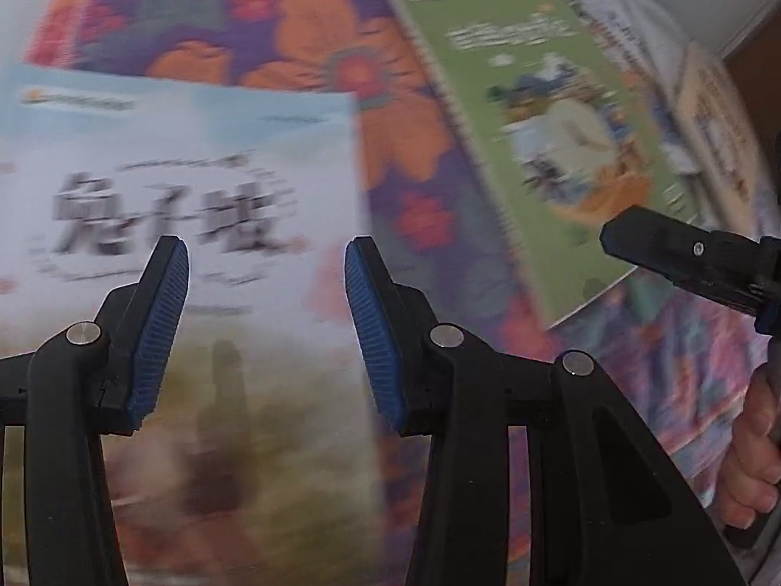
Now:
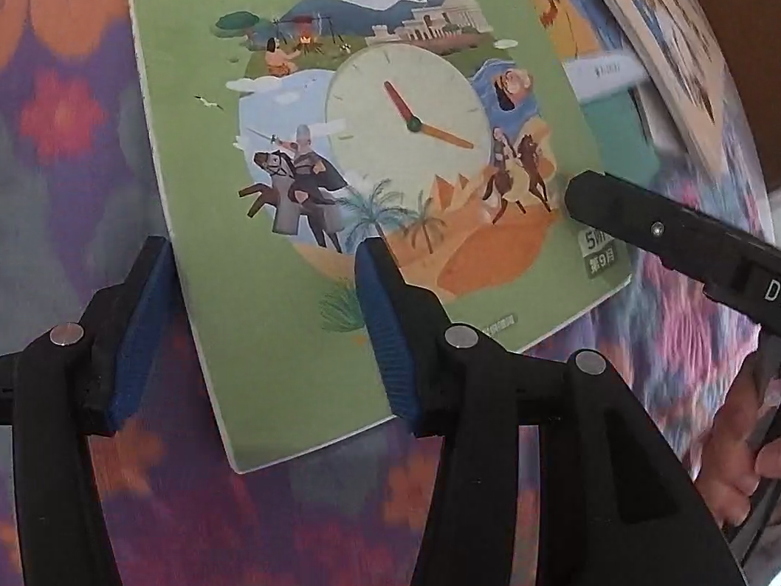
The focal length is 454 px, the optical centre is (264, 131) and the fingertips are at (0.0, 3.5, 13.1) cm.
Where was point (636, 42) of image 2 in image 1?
[694, 149]
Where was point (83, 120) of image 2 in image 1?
[442, 221]
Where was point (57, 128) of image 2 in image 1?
[427, 228]
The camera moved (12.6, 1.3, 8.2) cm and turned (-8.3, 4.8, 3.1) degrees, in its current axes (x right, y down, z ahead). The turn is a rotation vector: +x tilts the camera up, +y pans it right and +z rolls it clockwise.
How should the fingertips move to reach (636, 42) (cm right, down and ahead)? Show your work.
Same point in image 1: (694, 149)
Lens distortion: too large to triangulate
Depth by eye ≈ 20.9 cm
Right of the camera ≈ 23.3 cm
Down from the camera ≈ -5.6 cm
Offset = (right, down, depth) − fingertips = (23.3, -5.6, 20.9) − (0.0, 3.5, 13.1) = (23.3, -9.1, 7.8) cm
Is that point where the fingertips would close? no
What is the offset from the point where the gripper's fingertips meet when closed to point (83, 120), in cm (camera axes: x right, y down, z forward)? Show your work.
Same point in image 1: (442, 221)
Lens distortion: too large to triangulate
Depth by eye ≈ 13.3 cm
Right of the camera ≈ -5.6 cm
Down from the camera ≈ -0.4 cm
Offset = (right, down, depth) − fingertips = (-5.6, -0.4, 13.3) − (0.0, 3.5, 13.1) = (-5.6, -3.9, 0.2) cm
Is that point where the fingertips would close? no
